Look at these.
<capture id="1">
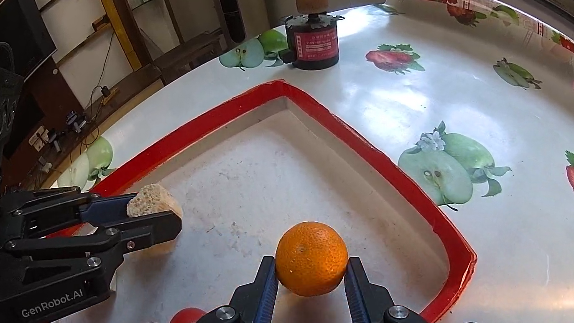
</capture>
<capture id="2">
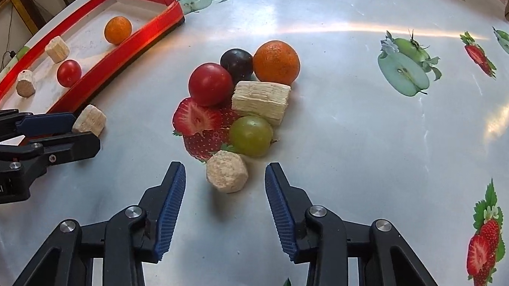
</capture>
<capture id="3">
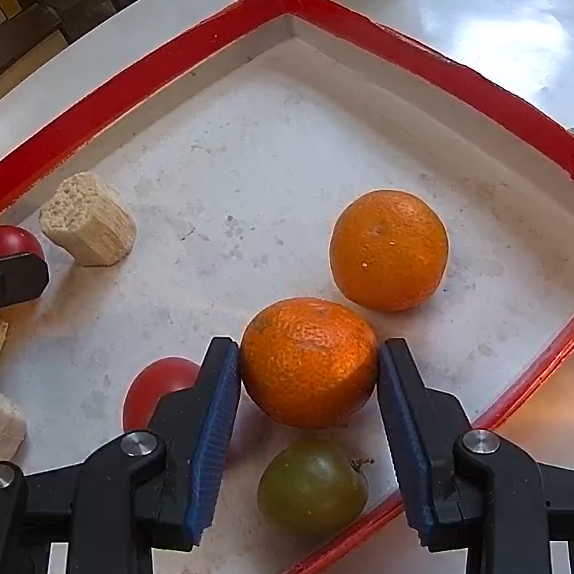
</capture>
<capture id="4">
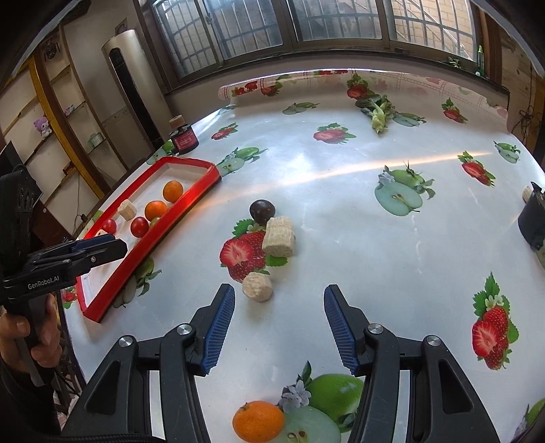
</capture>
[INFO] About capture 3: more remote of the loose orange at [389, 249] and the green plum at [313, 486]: the loose orange
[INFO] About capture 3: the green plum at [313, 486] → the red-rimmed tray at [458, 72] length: 14 cm
